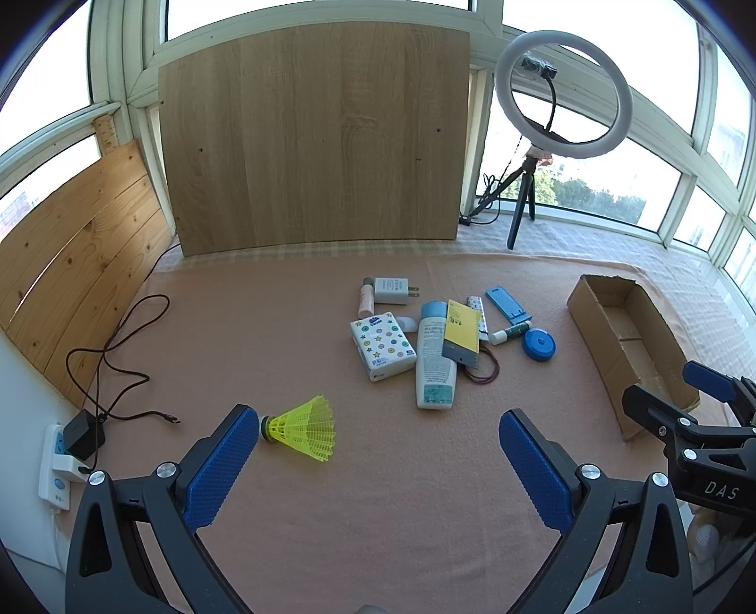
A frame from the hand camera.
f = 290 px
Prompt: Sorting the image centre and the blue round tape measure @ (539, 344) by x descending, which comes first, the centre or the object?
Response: the object

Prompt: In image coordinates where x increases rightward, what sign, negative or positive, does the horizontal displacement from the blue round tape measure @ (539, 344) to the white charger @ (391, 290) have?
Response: negative

